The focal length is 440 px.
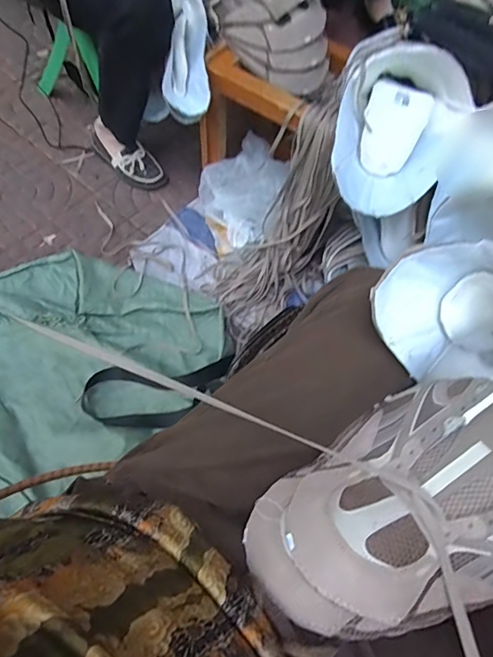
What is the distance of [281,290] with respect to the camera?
37.08 inches

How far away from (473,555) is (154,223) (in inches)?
35.89

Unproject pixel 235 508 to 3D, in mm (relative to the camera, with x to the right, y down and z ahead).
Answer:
(-9, 148, 365)

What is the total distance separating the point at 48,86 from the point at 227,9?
2.129 feet

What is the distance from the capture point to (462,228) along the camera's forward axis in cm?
40.3

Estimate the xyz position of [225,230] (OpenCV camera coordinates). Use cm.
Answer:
(-4.5, -21.1, 95.3)

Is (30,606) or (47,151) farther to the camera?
(47,151)

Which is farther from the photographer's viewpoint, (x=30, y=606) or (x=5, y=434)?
(x=5, y=434)

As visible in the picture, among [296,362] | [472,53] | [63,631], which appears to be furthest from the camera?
[472,53]

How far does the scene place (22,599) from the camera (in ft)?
0.671

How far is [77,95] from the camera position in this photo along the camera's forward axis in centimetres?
128.5

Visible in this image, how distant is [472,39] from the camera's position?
24.55 inches

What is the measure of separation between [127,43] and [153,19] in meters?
0.067

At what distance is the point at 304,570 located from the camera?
295 mm

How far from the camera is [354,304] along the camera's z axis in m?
0.425

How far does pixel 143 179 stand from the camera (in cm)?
106.9

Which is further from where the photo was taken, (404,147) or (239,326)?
(239,326)

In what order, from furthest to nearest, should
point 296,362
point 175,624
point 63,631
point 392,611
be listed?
point 296,362 → point 392,611 → point 175,624 → point 63,631

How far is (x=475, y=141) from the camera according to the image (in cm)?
64.9

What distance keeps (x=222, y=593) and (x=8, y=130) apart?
1.244 m

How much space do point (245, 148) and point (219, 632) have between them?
2.999 ft

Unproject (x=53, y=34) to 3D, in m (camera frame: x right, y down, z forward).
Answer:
(-0.488, -0.744, 1.125)

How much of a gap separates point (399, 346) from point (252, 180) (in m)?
0.627
